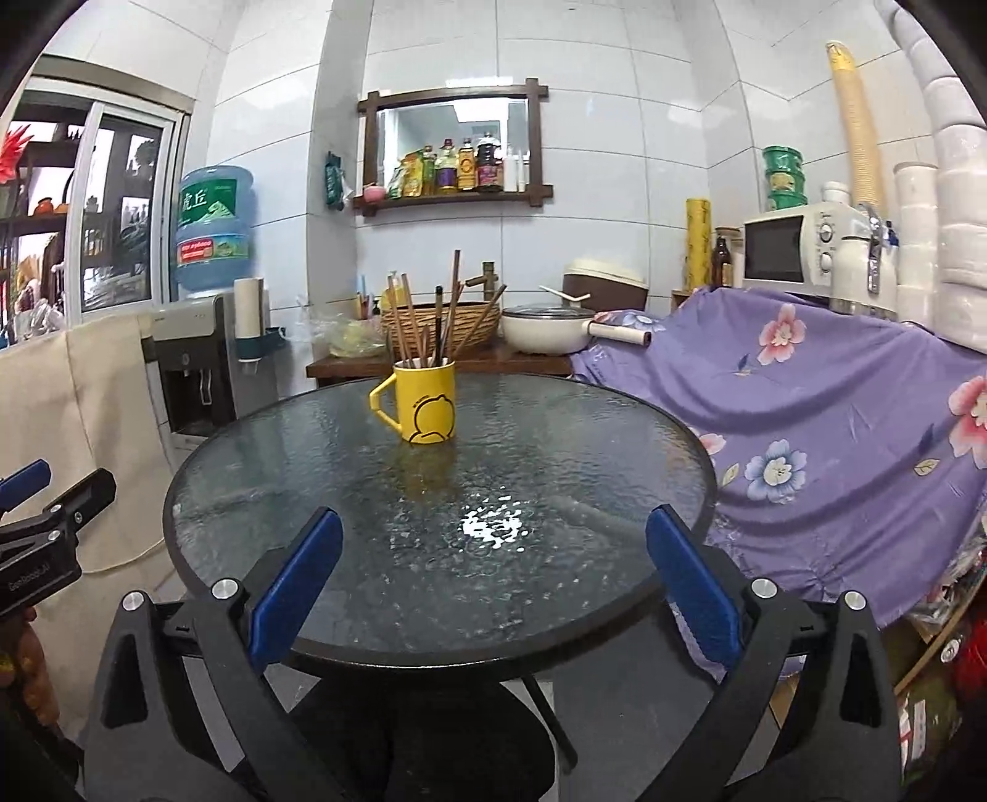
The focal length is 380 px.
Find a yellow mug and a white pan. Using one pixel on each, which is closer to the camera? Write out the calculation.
Yellow mug: at (423, 391), depth ≈ 49.3 cm
White pan: at (532, 329), depth ≈ 103.6 cm
Compare the depths: 49.3 < 103.6
Closer: yellow mug
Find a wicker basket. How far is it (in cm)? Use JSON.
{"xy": [467, 310], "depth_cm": 107.0}
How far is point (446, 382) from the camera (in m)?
0.51
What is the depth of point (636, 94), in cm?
114.5
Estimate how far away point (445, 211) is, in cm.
135.9
